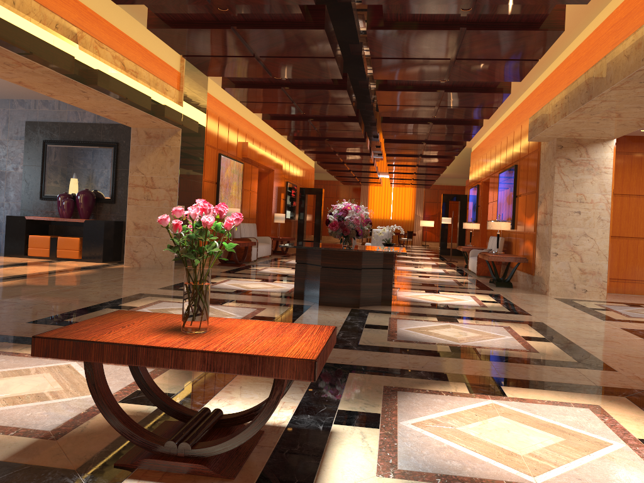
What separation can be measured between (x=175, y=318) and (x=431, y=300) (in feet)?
19.2

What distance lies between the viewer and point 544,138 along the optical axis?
980 centimetres

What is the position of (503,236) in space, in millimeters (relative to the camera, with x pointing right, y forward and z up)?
(4461, 13700, -417)

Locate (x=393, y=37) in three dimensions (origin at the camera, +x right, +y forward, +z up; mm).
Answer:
(842, 6573, 2144)

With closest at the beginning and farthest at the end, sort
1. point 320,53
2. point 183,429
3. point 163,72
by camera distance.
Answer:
point 183,429, point 320,53, point 163,72

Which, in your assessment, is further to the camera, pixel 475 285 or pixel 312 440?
pixel 475 285

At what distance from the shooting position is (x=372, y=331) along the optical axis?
5.56m

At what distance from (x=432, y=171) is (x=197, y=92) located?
40.1ft

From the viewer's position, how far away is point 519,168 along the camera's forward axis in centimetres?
1224

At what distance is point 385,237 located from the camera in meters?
14.9

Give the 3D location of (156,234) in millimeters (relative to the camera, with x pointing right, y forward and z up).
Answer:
(-3241, 10899, -307)

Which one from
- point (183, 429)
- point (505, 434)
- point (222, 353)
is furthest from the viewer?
point (505, 434)

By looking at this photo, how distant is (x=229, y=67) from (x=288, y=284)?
3573 millimetres

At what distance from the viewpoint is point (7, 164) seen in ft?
41.1

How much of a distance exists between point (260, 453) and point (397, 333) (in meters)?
3.19

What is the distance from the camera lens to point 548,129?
895 cm

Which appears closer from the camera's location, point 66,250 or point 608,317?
point 608,317

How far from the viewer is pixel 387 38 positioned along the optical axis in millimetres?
6630

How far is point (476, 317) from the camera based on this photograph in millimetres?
6749

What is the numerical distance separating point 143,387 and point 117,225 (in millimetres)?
9796

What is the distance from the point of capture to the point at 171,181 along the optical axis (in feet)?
35.7

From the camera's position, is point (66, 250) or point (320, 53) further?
point (66, 250)

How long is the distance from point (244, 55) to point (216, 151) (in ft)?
18.9
